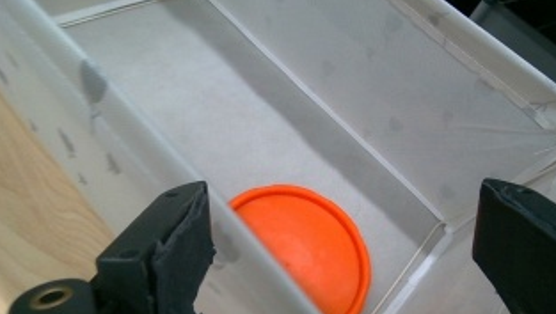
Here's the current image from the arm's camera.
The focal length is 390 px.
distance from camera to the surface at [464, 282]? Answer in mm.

It's 266 mm away.

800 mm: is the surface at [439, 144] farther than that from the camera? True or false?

false

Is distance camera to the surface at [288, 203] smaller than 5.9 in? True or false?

false

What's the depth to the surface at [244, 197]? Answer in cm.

35.6 cm.

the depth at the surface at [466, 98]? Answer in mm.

345 mm.

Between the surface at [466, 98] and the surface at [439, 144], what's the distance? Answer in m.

About 0.059 m, straight-line.

